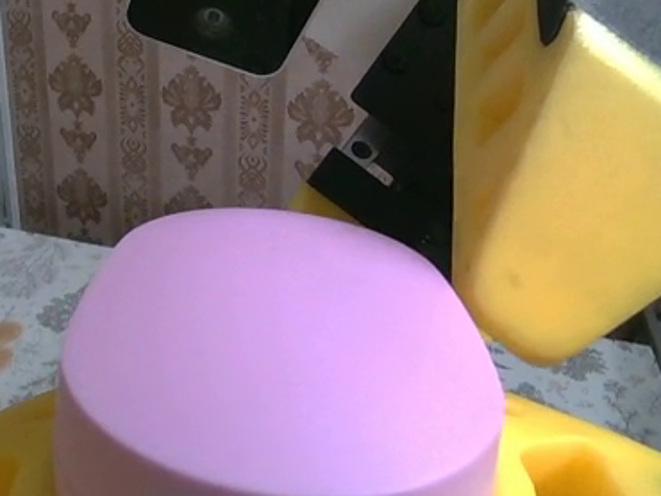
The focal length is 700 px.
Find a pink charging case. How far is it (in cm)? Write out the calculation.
Location: (281, 393)
Opposite edges: (58, 396), (502, 396)
Size in the image = 502 - 58 = 444 px
Real size ≈ 3.6 cm
Distance from the camera = focal length · real size / size in the image = 700 · 3.6 / 444 = 5.7 cm
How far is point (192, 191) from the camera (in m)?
0.783
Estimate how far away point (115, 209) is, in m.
0.826
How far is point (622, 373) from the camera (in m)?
0.573
